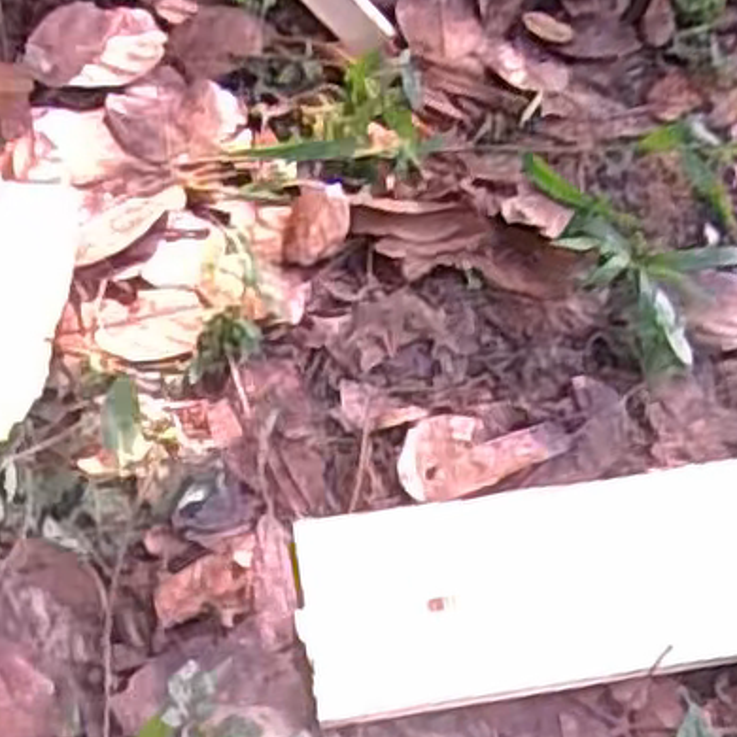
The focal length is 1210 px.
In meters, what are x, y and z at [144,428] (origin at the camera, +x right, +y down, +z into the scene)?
(-0.133, 0.036, 0.731)

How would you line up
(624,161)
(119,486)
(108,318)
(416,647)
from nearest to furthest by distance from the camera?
1. (416,647)
2. (119,486)
3. (108,318)
4. (624,161)

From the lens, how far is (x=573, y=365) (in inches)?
30.01

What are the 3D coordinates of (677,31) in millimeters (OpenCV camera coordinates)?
(250, -271, 988)

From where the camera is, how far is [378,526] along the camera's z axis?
2.213ft

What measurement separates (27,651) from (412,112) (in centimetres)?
47.0

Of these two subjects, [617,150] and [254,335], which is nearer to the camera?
[254,335]

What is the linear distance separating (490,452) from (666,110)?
37.5cm

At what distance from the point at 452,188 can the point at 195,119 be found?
0.665 ft

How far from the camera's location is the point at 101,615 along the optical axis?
2.133ft

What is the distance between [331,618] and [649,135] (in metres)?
0.462

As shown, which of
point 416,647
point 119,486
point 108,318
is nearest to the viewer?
point 416,647

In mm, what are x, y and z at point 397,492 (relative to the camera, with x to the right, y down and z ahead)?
(17, 71, 694)

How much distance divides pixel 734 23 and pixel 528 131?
9.09 inches

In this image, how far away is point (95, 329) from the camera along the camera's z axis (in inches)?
30.65

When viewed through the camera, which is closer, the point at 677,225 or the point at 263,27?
the point at 677,225

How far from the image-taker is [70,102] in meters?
0.914

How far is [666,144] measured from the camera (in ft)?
2.922

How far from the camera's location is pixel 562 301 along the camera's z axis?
31.08 inches

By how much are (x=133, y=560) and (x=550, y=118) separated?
0.471 meters

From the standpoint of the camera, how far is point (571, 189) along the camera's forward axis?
2.866ft

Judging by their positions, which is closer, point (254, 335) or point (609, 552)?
point (609, 552)

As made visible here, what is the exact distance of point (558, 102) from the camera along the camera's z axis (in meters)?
0.940
